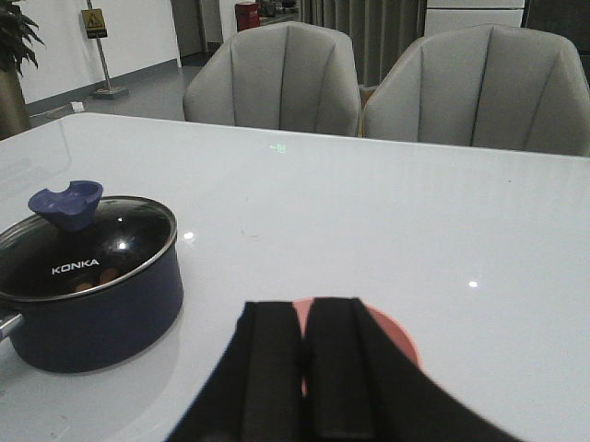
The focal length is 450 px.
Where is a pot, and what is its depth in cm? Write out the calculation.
Pixel: (90, 284)
Endpoints: (91, 181), (91, 369)
Span in pixels = 369 - 181 = 188 px
Actual span ≈ 16.7 cm
Distance = focal length · actual span / span in pixels = 450 · 16.7 / 188 = 40.0 cm
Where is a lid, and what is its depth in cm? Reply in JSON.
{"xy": [50, 262], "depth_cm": 38.6}
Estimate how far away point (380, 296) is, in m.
0.479
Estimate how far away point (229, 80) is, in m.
1.247
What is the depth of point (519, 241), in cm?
55.8
